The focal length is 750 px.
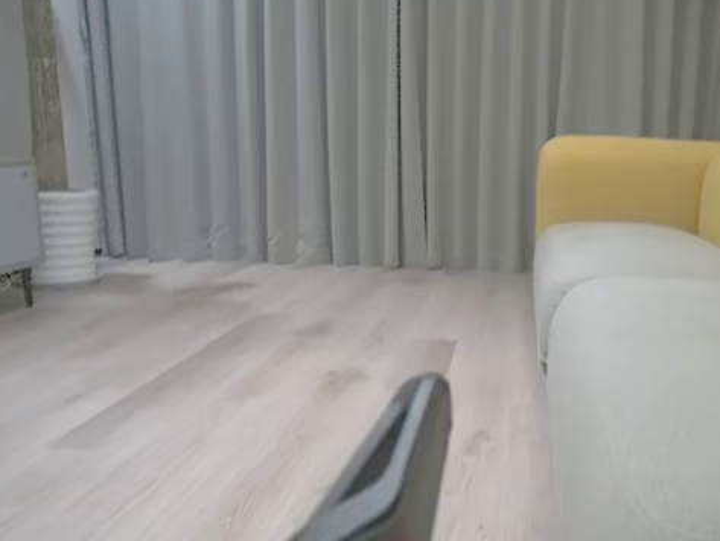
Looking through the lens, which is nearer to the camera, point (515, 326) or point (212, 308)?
point (515, 326)

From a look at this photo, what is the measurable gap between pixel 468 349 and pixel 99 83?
7.835 feet

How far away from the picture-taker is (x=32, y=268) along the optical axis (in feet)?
9.551

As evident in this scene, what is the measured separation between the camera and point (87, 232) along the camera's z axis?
10.592 feet

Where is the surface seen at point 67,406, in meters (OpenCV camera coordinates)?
(-0.631, 0.311, 1.899)

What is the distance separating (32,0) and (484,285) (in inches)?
75.30

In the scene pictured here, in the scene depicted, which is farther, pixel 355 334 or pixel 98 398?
pixel 355 334

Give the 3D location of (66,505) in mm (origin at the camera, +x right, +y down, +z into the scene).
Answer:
(-475, 395, 1395)

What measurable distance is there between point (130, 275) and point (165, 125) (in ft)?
2.441

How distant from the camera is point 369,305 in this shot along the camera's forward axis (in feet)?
9.505

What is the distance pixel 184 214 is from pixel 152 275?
44.9 centimetres

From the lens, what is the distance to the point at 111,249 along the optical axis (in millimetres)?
3955

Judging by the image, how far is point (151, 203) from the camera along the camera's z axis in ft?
12.813

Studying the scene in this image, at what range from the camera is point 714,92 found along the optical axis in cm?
334.5

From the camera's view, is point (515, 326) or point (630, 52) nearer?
point (515, 326)

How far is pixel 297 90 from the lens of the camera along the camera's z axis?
3.707 m

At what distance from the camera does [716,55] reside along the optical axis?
3323 millimetres

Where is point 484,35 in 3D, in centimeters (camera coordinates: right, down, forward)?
(56.8, -108.0, 351.2)

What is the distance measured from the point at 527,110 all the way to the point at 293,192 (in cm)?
116.3

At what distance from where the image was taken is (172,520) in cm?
130.6

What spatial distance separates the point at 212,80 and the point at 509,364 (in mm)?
2270

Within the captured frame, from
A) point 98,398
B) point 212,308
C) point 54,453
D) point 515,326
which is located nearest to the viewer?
point 54,453

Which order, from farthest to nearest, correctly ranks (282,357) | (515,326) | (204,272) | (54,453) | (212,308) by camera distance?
(204,272) → (212,308) → (515,326) → (282,357) → (54,453)
